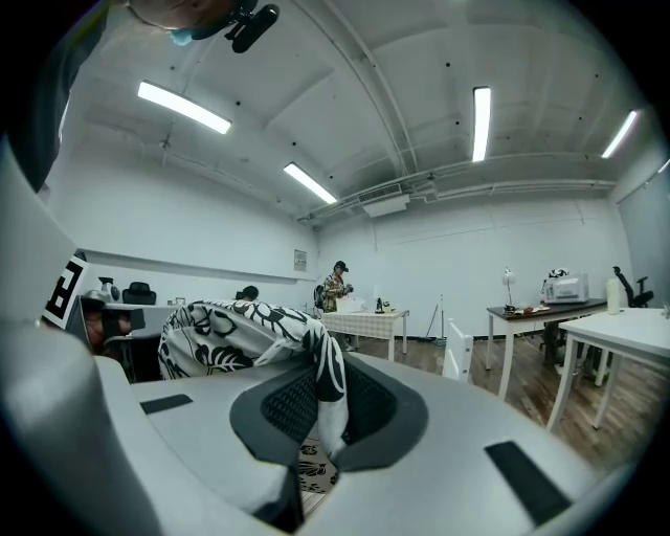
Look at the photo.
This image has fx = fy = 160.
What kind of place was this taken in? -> A large white-walled indoor workspace
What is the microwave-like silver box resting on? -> A dark-topped table
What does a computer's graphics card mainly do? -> It processes and produces the images shown on a display.
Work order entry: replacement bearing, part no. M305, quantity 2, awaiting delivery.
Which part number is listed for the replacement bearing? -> The part number listed is M305.
depth from camera for the chair at [456, 363]
Roughly is fine. -> 0.4 metres
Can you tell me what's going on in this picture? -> A gripper holds a black-and-white patterned cloth in a bright room with several tables, while a person in a cap stands in the background.
